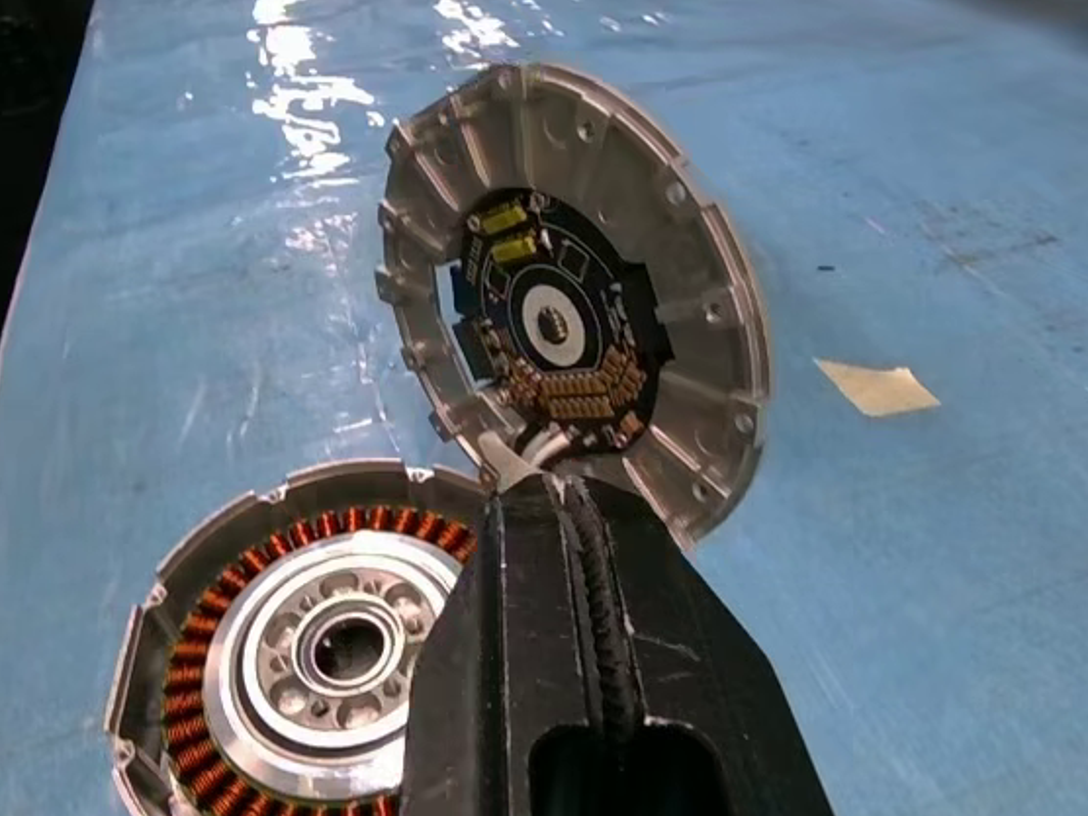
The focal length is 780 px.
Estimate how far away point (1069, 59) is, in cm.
42.0
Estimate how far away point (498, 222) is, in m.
0.142
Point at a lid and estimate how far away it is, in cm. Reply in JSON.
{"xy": [570, 290], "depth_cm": 13.8}
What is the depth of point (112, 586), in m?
0.211
